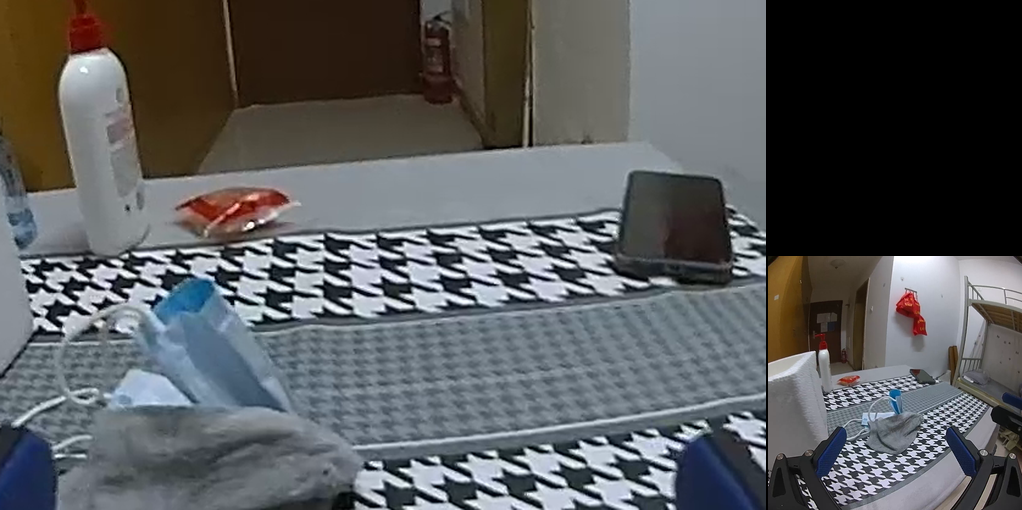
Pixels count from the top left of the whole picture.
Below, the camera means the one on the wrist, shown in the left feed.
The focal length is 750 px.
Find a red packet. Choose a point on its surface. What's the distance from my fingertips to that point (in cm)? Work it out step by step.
Where the fingertips would meet: at (369, 425), depth ~ 12.9 cm
Red packet: at (234, 210), depth ~ 53.3 cm
Forward = object depth - fingertip depth = 53.3 - 12.9 = 40.4 cm
Right of the fingertips ~ -9.4 cm
Down from the fingertips ~ -4.2 cm
Straight-line distance = sqrt(forward**2 + right**2 + down**2) = sqrt(40.4**2 + (-9.4)**2 + (-4.2)**2) = 41.7 cm
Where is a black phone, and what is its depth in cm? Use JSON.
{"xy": [676, 226], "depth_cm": 47.7}
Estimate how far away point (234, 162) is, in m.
3.184
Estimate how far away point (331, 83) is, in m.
4.080
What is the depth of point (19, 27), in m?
1.496
